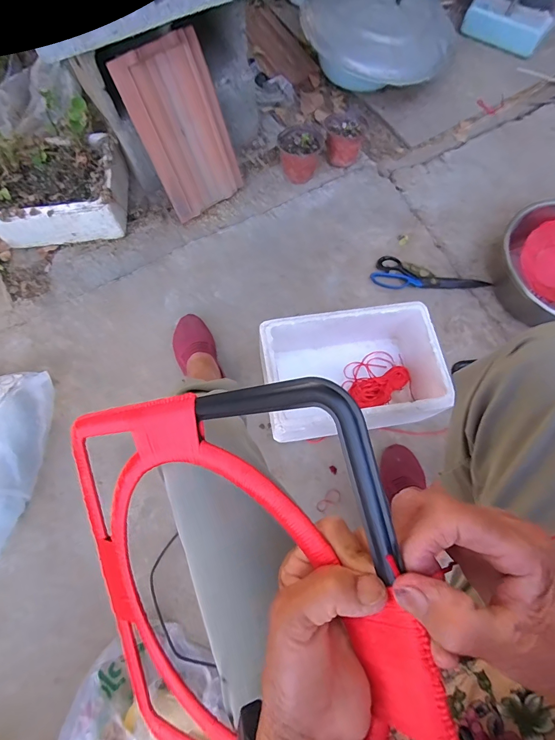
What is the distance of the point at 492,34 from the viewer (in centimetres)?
125.9

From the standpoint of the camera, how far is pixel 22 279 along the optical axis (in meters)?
0.931

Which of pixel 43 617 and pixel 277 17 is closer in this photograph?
pixel 43 617

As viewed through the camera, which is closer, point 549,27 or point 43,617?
point 43,617

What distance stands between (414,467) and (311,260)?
55.6 centimetres

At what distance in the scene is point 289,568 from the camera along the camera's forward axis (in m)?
0.231

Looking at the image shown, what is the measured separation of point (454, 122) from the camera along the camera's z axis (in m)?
1.159

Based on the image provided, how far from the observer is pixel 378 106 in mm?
1177

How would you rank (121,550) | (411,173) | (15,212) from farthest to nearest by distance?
(411,173)
(15,212)
(121,550)

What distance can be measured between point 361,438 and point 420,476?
2.066 feet

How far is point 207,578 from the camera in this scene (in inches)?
13.59

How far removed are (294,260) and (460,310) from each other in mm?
438

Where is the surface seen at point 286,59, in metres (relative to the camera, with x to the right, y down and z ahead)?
(0.030, -1.047, 1.239)

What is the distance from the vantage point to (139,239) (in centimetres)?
96.9

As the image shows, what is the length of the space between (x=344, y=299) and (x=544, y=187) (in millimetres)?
765

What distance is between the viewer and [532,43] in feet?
3.984

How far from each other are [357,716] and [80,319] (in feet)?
2.932

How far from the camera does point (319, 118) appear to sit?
1.175 m

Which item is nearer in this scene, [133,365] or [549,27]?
[133,365]

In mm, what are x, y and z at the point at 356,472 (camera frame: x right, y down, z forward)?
(40, 52, 187)

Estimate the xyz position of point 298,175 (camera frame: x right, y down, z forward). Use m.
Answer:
(0.057, -0.537, 1.017)

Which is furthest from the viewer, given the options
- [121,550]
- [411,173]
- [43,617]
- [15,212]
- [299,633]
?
[411,173]

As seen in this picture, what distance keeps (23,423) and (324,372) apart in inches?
23.55
